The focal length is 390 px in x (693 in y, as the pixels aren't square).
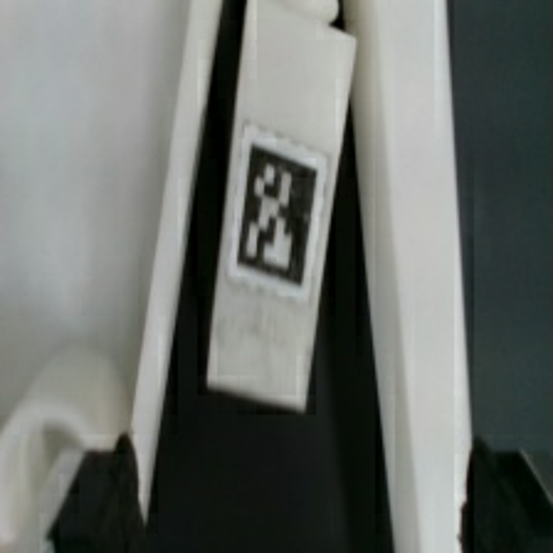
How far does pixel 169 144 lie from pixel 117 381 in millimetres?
49

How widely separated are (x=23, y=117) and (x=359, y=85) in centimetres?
10.6

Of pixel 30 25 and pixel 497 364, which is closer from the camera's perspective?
pixel 30 25

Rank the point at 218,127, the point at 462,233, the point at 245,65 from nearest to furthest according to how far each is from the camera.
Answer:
the point at 245,65
the point at 218,127
the point at 462,233

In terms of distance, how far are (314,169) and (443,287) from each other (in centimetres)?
4.6

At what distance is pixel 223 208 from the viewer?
138 millimetres

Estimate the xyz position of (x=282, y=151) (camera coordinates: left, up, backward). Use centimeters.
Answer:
(-0.1, 1.9, -11.1)

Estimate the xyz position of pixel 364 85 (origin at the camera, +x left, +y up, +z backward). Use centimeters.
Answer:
(-2.6, 3.3, -12.2)

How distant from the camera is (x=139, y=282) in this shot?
0.13 meters

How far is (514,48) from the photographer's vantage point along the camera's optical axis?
14.6cm

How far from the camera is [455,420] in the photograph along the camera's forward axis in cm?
12.9

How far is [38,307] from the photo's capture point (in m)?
0.13

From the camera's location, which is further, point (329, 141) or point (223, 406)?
point (223, 406)

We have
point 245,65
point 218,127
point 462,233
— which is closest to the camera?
point 245,65

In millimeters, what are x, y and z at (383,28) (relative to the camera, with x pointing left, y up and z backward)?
(-29, 39, -110)

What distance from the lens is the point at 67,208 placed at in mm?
128

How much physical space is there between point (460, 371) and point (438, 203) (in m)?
0.03

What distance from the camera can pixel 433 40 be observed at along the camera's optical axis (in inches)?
4.38

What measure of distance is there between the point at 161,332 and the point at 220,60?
5.5 centimetres

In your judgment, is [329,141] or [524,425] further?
[524,425]

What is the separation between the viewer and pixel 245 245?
11.3cm

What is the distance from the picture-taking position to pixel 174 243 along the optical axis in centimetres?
10.7
